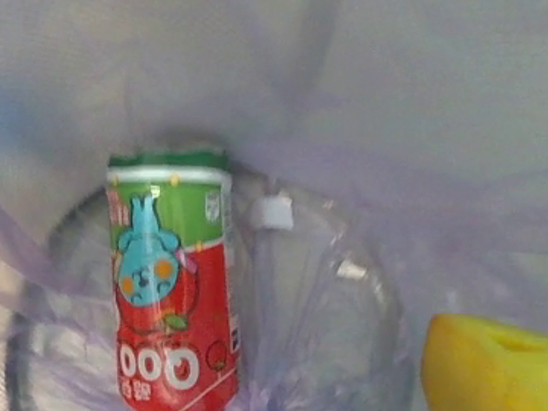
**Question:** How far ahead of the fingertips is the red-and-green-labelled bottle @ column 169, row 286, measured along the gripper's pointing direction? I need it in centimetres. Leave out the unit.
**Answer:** 14.4

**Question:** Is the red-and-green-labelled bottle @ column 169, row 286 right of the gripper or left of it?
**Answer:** left

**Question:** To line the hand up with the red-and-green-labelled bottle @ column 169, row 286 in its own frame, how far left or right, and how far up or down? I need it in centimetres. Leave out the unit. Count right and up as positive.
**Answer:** -1.1, -11.5

